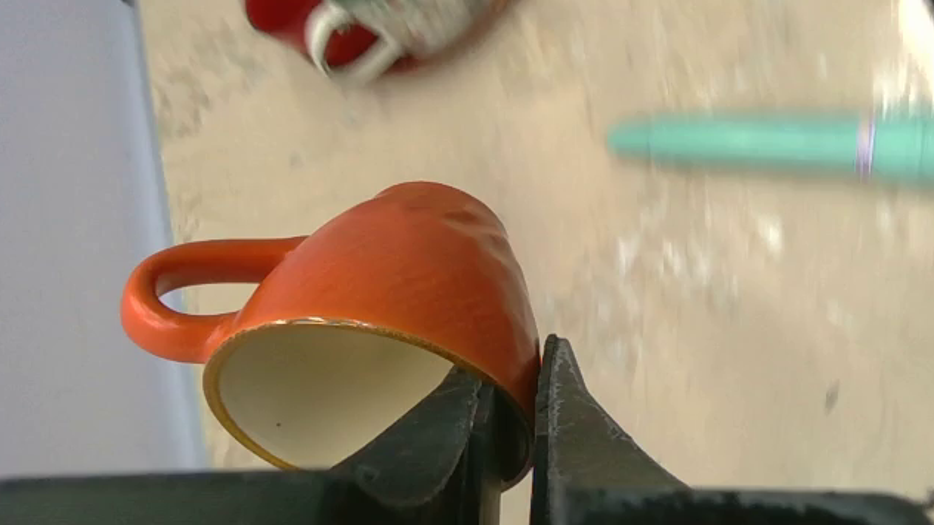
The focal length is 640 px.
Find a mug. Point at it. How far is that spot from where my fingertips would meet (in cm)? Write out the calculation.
Where the fingertips would meet: pixel (523, 352), depth ≈ 14.8 cm
Mug: pixel (389, 302), depth ≈ 10.5 cm
Ahead = object depth - fingertip depth = 10.5 - 14.8 = -4.3 cm
Right of the fingertips ≈ -2.0 cm
Down from the fingertips ≈ -1.5 cm
Straight-line distance = √(ahead² + right² + down²) = √((-4.3)² + (-2.0)² + (-1.5)²) = 5.0 cm
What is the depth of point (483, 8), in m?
0.514
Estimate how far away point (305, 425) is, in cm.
13.9
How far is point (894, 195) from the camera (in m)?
0.395
